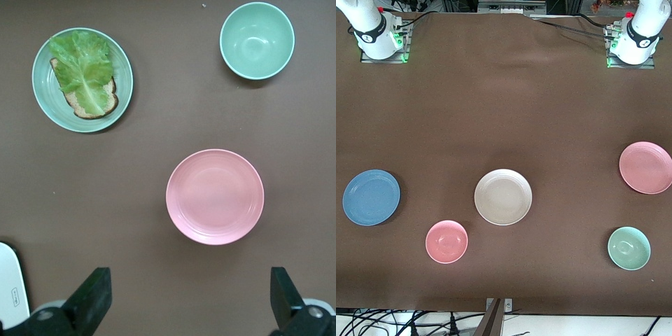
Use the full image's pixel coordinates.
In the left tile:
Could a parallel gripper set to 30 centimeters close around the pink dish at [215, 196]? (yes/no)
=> yes
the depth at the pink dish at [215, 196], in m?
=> 0.567
